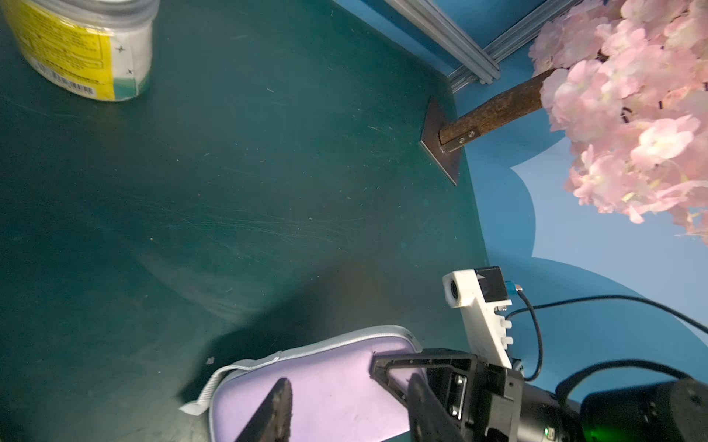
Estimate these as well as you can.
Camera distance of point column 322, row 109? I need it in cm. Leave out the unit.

34.0

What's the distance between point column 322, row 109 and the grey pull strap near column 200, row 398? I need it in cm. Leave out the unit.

32.9

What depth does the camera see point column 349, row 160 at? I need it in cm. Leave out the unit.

35.7

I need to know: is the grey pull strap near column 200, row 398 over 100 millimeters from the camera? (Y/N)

Y

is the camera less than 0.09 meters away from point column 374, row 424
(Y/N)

N

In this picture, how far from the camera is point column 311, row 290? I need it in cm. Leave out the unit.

28.6

